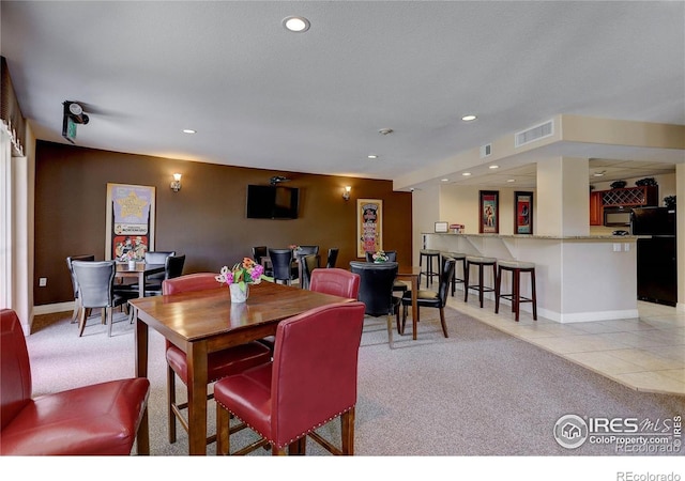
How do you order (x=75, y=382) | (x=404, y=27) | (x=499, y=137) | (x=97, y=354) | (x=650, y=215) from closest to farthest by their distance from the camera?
(x=404, y=27)
(x=75, y=382)
(x=97, y=354)
(x=499, y=137)
(x=650, y=215)

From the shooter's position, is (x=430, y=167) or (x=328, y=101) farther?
(x=430, y=167)

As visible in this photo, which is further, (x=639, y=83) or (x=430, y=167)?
(x=430, y=167)

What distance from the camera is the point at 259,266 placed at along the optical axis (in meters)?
2.07

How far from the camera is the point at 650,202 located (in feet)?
20.4

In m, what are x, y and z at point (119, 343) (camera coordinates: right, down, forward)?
(-2.36, 1.09, 3.54)

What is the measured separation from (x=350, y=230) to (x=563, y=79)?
5351mm

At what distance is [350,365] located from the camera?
155cm

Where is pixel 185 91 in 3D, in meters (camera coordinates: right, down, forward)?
(-1.42, -1.36, 3.04)

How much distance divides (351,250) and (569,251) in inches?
173

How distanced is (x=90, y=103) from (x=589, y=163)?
20.9 feet

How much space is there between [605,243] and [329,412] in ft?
15.4

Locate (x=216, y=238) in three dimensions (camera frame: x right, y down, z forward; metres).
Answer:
(-2.38, -0.03, 6.35)

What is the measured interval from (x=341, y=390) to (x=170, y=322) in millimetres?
847

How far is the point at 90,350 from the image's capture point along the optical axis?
3.34 metres

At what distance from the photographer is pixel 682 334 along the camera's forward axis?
12.5 ft

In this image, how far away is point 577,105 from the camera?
11.0 ft

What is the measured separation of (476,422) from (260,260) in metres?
4.82

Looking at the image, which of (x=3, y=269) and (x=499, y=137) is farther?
(x=499, y=137)

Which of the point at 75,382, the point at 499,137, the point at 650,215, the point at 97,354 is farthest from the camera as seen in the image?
the point at 650,215

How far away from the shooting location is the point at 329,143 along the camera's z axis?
486 centimetres

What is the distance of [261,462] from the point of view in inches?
42.7

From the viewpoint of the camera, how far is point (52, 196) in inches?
195
